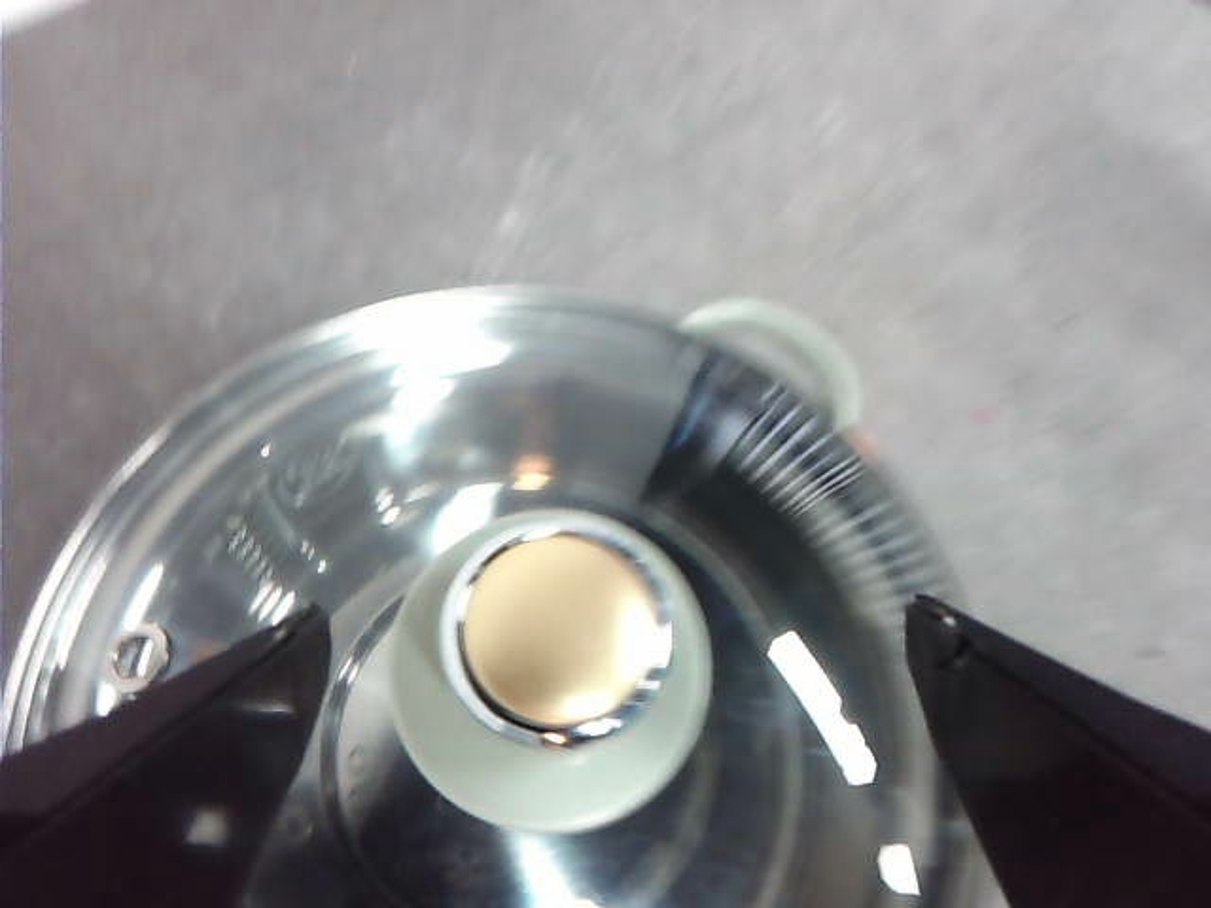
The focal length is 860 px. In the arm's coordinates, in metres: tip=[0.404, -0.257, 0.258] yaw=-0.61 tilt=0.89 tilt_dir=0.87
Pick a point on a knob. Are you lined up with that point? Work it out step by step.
Knob: pixel (562, 663)
Going straight down, the gripper lands at: (598, 695)
Gap right in the picture: about -0.007 m
Gap up in the picture: about 0.006 m
Picture right, in the arm's axes = (cos(yaw), sin(yaw)) = (cos(-0.61), sin(-0.61)) = (0.820, -0.573)
Picture up, in the arm's axes = (-sin(yaw), cos(yaw)) = (0.573, 0.820)
Move = gap right * picture right + gap up * picture up = -0.007 * (0.820, -0.573) + 0.006 * (0.573, 0.820) = (-0.002, 0.009) m
Target = tip + move = (0.404, -0.257) + (-0.002, 0.009) = (0.402, -0.248) m
Distance to move = sqrt((-0.002)^2 + 0.009^2) = 0.009 m
Lined up (within 0.02 m)? 0.009 < 0.02, so yes
